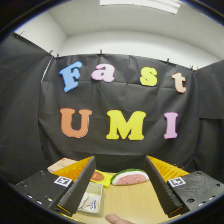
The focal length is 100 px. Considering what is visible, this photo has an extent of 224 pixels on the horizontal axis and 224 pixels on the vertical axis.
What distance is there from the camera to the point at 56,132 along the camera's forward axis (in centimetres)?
98.8

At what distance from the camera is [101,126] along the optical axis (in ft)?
3.29

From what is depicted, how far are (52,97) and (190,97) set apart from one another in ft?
5.71

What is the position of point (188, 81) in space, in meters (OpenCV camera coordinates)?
(1.001, -0.492, 0.990)

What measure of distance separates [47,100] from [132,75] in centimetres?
115.2

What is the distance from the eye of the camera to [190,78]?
982 mm

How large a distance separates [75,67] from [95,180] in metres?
1.58

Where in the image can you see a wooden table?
[130,199]

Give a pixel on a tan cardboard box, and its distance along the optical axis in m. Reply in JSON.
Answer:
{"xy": [61, 164], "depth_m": 0.706}

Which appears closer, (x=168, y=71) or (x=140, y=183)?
(x=140, y=183)

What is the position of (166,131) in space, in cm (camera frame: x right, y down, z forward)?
(56.9, 23.7, 93.0)

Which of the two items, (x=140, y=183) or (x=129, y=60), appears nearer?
(x=140, y=183)

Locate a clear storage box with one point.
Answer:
(92, 199)

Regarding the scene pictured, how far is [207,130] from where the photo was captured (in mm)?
696

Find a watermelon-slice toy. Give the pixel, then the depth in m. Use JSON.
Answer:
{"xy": [129, 177], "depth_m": 0.542}

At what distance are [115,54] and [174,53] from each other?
3.480ft

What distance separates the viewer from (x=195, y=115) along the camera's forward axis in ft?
2.88

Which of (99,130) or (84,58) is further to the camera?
(84,58)

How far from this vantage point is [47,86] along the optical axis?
45.46 inches

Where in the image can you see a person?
(116,219)

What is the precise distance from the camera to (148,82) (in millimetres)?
1122

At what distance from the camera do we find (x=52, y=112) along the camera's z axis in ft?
3.43
